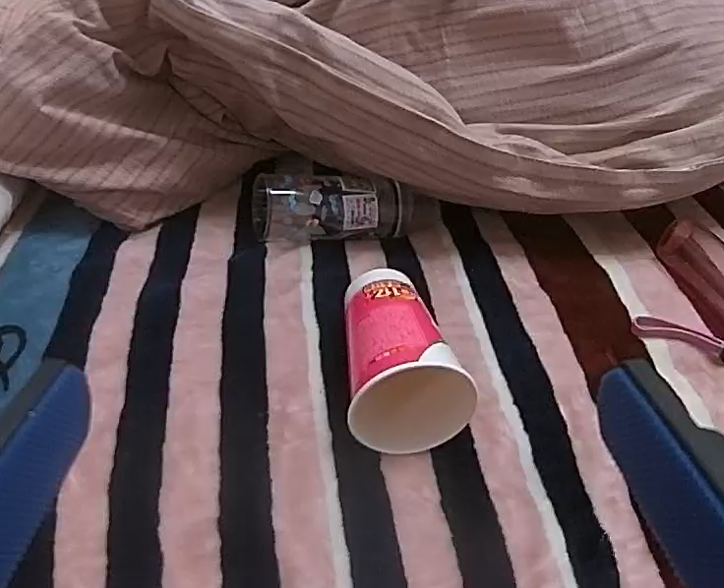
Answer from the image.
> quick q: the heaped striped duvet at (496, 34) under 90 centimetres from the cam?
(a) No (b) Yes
(b)
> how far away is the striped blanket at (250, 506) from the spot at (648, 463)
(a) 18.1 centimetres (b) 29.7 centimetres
(b)
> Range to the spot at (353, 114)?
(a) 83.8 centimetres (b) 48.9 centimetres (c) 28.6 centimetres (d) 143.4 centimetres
(b)
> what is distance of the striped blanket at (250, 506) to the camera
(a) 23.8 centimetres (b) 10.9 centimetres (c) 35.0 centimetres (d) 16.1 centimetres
(c)
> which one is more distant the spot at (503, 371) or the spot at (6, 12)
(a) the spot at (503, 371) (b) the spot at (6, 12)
(b)
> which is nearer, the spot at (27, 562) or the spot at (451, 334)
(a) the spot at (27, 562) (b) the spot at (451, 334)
(a)
